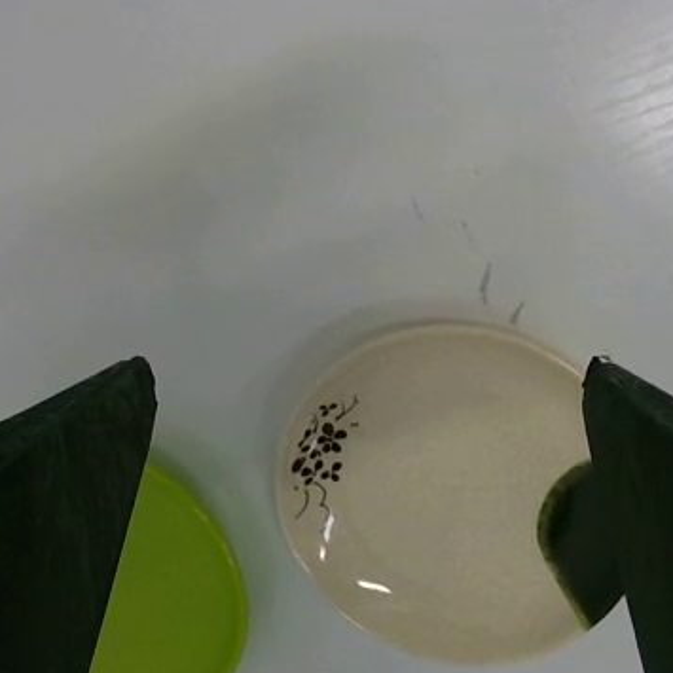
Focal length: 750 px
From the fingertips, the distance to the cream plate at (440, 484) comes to 0.177 meters.
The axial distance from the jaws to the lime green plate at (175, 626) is 0.020 meters.
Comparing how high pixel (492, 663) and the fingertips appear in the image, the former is lower.
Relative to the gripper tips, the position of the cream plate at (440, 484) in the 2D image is lower.
